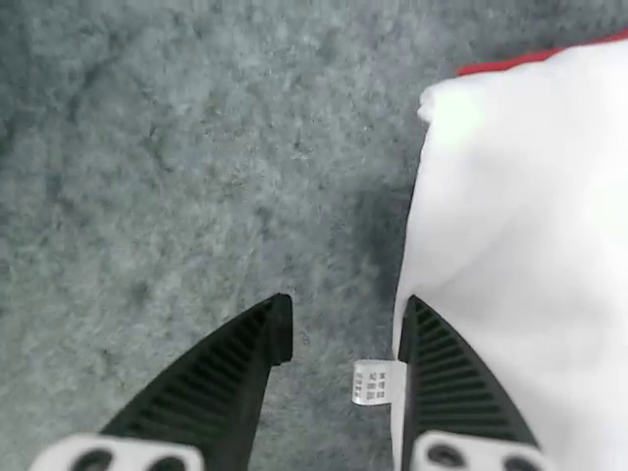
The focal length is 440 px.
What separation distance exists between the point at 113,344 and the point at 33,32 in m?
0.117

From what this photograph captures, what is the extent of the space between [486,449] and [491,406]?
16mm

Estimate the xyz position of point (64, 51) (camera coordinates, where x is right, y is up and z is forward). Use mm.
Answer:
(-92, 66, 158)

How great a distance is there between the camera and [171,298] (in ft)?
0.559

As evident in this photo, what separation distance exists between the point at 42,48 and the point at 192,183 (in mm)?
70

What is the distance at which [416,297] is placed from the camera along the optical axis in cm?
13.1

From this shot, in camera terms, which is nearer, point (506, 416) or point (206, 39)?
point (506, 416)

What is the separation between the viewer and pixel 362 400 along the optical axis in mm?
174

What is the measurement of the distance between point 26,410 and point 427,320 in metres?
0.157

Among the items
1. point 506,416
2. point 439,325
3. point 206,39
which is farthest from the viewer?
point 206,39

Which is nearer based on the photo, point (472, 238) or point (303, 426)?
point (472, 238)

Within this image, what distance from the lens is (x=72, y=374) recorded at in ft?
0.557

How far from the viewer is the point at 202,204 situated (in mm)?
168

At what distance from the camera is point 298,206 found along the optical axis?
170 millimetres

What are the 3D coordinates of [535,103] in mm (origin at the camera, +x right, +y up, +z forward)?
(64, 40, 134)

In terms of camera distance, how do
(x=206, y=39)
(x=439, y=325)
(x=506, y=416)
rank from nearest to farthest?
(x=506, y=416) < (x=439, y=325) < (x=206, y=39)

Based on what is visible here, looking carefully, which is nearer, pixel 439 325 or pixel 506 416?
pixel 506 416

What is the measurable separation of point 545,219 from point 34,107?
0.176m

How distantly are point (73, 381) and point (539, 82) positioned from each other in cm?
19.4

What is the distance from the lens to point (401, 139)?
6.70 inches

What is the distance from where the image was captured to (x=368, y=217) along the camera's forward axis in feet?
0.565

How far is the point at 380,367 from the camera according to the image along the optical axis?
0.173 m

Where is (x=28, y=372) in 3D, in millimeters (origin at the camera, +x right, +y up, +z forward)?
(-112, -52, 169)
